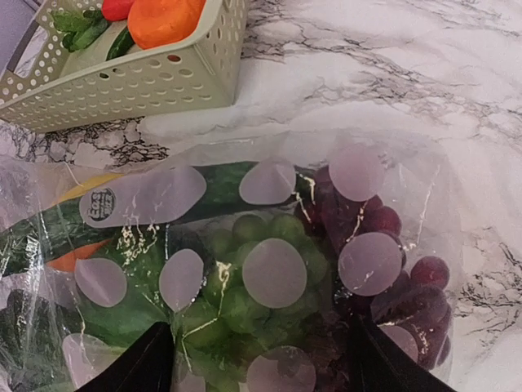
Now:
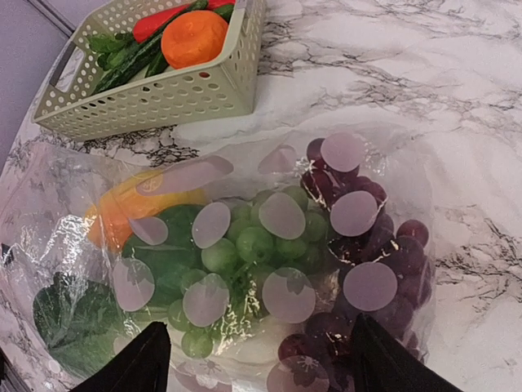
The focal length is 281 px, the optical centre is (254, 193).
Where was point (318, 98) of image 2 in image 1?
[314, 89]
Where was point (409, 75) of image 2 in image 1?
[421, 69]
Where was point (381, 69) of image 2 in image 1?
[389, 58]
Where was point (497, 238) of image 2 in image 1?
[510, 266]
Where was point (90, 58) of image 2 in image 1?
[55, 38]
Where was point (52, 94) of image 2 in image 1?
[10, 80]
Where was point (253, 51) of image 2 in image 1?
[236, 30]
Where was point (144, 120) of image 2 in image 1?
[107, 111]
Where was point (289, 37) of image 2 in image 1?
[279, 16]
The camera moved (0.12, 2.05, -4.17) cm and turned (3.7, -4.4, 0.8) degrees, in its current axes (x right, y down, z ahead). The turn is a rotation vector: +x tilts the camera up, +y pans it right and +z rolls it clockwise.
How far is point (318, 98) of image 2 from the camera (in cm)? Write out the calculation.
Match in image 1: (314, 89)
Lens distortion: too large to triangulate
Estimated depth: about 24.2 cm
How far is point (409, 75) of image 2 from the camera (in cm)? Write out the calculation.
Match in image 1: (421, 69)
Lens distortion: too large to triangulate
Estimated depth: about 21.9 cm
